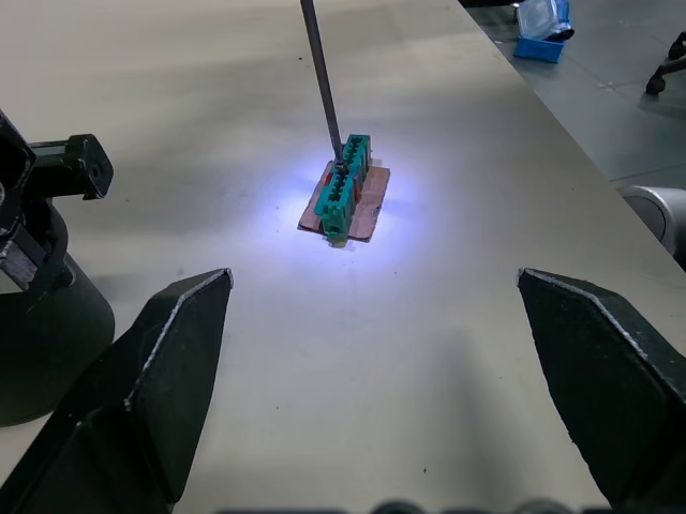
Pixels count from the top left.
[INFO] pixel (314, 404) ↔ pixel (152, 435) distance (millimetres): 59
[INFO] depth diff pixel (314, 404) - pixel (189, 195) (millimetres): -60
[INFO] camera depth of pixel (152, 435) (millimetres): 61
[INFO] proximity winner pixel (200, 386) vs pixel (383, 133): pixel (200, 386)
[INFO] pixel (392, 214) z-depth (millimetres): 160
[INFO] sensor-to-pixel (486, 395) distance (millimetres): 114
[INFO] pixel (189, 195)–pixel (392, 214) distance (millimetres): 84
